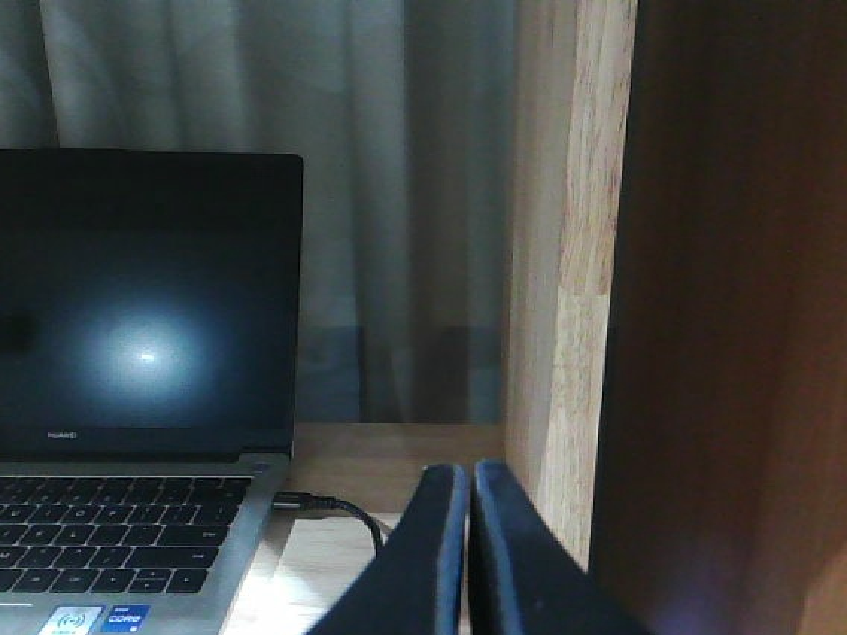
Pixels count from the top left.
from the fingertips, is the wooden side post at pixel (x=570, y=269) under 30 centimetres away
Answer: yes
